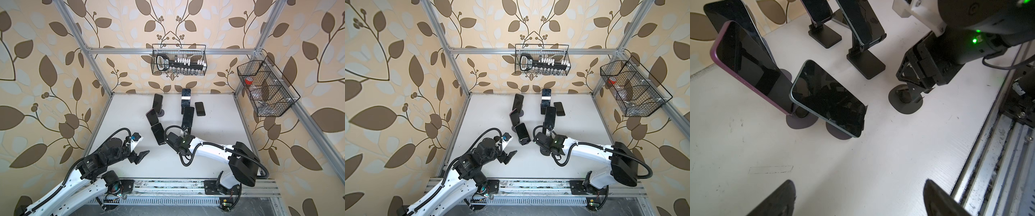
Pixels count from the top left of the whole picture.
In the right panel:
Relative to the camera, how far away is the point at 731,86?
0.381m

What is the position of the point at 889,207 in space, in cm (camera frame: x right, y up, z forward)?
(5.0, -16.8, 24.3)

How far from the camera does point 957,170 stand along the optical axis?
10.68 inches

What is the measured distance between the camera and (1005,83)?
372mm

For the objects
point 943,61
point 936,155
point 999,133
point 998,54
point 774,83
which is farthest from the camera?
point 999,133

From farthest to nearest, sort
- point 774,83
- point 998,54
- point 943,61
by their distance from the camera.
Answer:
point 774,83
point 943,61
point 998,54

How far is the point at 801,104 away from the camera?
0.187m

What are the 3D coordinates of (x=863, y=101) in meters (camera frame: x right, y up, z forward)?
(0.001, 0.015, 0.352)

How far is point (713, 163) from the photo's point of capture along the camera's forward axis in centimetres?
28.1

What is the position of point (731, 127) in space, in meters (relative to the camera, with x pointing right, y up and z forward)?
(-0.318, -0.044, 0.321)

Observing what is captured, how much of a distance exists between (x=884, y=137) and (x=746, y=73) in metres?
0.265

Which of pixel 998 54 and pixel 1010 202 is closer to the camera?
pixel 998 54

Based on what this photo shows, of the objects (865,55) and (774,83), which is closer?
(774,83)

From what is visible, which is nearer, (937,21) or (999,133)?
(937,21)

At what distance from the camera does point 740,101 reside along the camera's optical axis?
0.356 meters

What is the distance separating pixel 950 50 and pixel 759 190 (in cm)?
39.2

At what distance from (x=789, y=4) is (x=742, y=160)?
1.807 feet

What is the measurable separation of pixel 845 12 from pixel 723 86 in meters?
0.398

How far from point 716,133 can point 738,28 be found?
268 millimetres

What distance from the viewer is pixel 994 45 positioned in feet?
0.479

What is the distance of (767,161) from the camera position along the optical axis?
0.282 metres

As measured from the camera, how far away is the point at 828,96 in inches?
8.83

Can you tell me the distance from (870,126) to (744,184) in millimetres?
280
